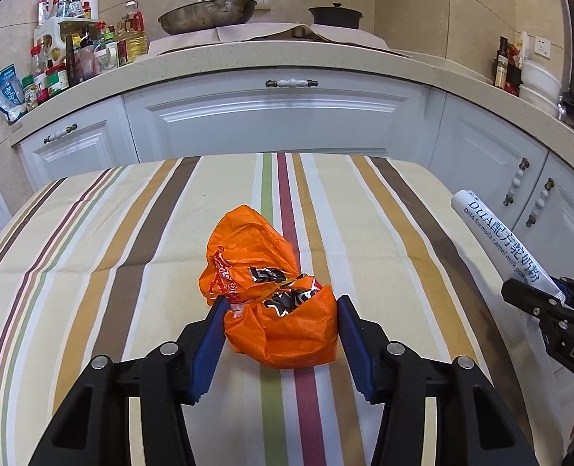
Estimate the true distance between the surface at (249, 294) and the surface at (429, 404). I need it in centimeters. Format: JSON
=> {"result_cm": 12.7}
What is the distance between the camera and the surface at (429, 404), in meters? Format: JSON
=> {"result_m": 0.103}
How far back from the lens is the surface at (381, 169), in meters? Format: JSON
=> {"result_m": 0.328}
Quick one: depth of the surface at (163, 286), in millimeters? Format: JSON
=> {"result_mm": 172}
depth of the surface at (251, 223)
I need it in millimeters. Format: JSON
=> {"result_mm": 126}
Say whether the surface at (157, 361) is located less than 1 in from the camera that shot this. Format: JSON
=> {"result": false}
